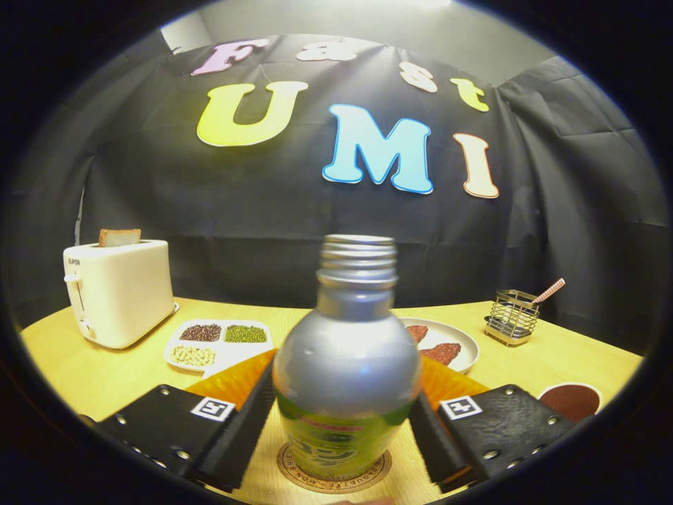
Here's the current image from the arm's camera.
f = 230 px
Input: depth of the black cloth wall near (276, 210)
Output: 20.8 inches
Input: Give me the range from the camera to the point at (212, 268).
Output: 19.9 inches
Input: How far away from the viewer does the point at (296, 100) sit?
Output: 20.4 inches
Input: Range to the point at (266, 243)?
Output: 20.8 inches
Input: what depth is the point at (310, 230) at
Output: 21.6 inches
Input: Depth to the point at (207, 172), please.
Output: 19.0 inches
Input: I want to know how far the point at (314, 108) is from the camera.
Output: 20.9 inches
